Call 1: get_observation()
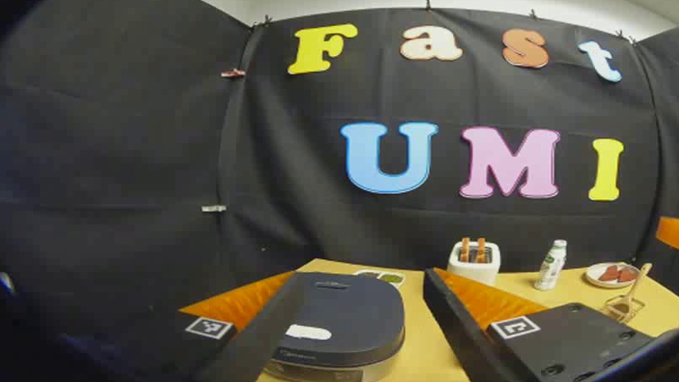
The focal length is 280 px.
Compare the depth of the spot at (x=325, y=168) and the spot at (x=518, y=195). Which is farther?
The spot at (x=325, y=168)
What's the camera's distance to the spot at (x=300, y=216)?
40.1 inches
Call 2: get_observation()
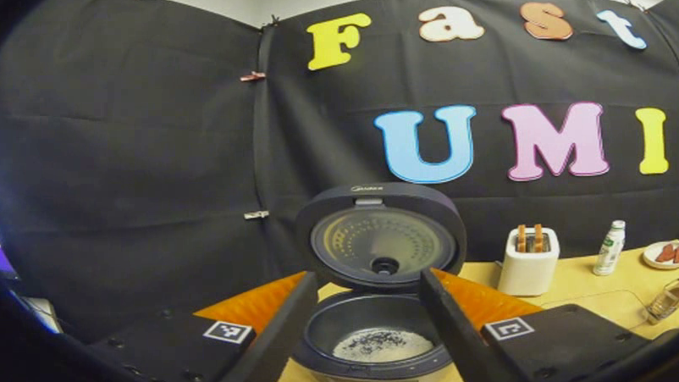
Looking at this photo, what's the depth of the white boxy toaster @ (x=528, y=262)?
18.5 inches
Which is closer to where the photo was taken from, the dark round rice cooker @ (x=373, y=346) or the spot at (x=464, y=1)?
The dark round rice cooker @ (x=373, y=346)
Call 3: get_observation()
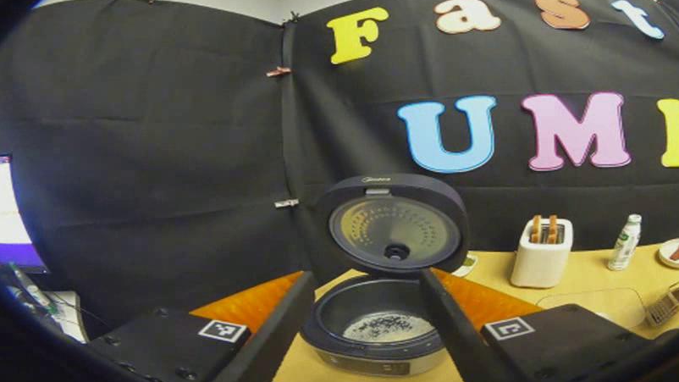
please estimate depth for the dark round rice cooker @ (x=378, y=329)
16.8 inches
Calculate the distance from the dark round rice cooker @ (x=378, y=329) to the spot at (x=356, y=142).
29.3 inches
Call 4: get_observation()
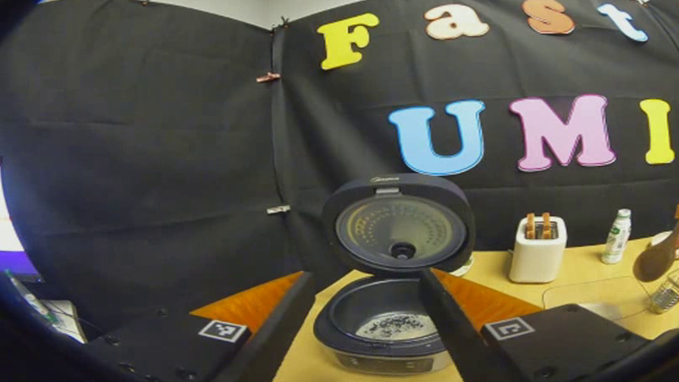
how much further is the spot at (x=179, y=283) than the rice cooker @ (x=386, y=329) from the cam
15.0 inches
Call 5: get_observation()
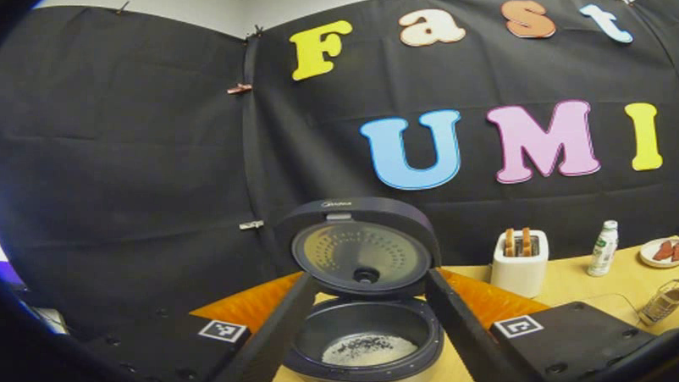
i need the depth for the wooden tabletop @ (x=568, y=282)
20.0 inches
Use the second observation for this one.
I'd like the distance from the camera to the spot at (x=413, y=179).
34.3 inches
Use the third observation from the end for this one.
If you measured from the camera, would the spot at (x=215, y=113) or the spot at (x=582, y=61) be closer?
The spot at (x=582, y=61)
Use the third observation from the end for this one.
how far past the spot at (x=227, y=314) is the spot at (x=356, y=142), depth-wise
34.9 inches
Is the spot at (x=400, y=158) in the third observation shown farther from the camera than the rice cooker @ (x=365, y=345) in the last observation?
Yes
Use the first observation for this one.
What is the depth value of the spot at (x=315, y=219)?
39.3 inches
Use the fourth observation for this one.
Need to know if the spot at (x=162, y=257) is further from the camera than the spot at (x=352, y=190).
Yes
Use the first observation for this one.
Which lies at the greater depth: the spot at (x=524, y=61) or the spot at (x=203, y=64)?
The spot at (x=203, y=64)
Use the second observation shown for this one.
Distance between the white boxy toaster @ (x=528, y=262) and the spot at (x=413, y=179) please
19.3 inches
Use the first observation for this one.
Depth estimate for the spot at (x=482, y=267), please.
21.7 inches
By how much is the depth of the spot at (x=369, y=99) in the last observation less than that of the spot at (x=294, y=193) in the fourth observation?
11.1 inches
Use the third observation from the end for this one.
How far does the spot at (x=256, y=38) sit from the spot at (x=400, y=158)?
35.4 inches
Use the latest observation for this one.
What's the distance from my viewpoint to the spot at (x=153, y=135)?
30.9 inches
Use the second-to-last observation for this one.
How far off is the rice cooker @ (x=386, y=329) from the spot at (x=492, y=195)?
24.2 inches
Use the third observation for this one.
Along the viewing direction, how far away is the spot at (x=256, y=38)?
40.0 inches
